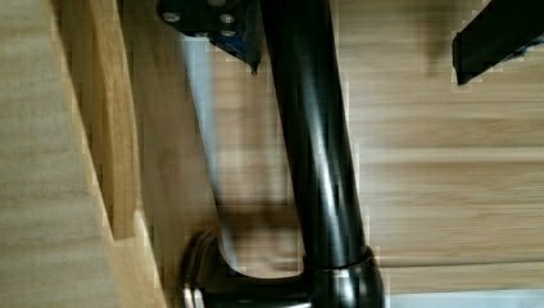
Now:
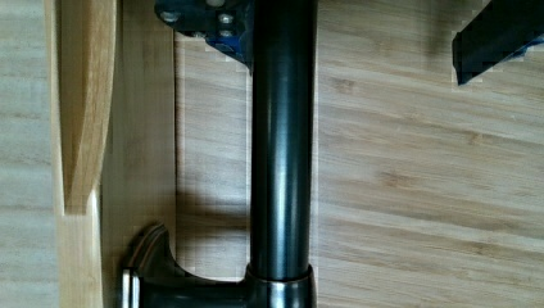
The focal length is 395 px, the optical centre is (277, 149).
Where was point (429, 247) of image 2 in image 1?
out of view
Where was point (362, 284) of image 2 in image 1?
out of view
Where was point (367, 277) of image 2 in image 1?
out of view
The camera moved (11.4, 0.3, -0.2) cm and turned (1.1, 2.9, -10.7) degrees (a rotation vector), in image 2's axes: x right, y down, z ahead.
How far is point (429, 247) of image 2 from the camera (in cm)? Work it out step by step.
Match in image 1: out of view, so can't triangulate
Depth ≈ 22.1 cm
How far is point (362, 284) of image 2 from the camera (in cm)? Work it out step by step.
Match in image 1: out of view, so can't triangulate
Depth ≈ 22.1 cm
